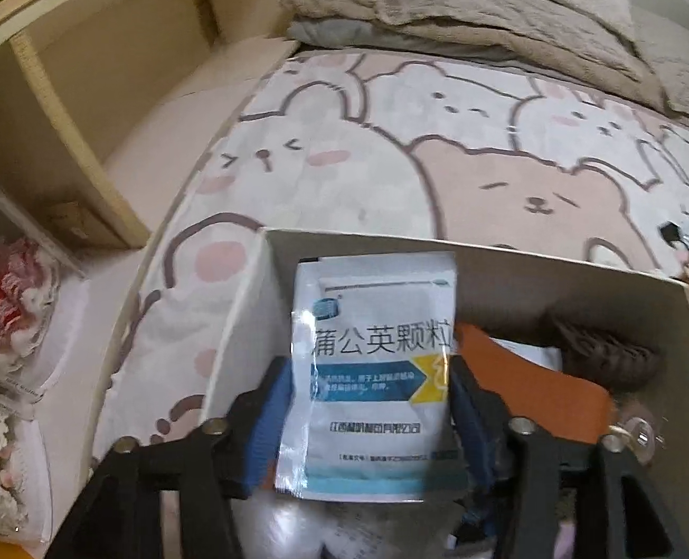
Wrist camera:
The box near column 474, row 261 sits 149mm from the camera.
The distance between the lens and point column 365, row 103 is 425mm.
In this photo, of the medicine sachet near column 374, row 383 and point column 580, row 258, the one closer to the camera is the medicine sachet near column 374, row 383.
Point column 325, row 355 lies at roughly 123mm from the camera.
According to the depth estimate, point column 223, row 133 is 374mm from the camera.
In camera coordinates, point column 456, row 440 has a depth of 97mm.
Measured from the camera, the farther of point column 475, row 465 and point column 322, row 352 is point column 322, row 352.
